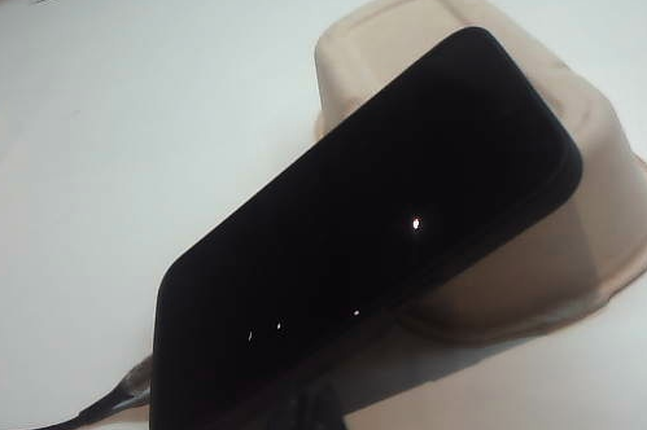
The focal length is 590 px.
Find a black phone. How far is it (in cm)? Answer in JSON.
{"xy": [457, 157], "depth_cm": 17.3}
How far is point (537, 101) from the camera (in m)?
0.167
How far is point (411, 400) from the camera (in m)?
0.196
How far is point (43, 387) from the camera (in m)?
0.253
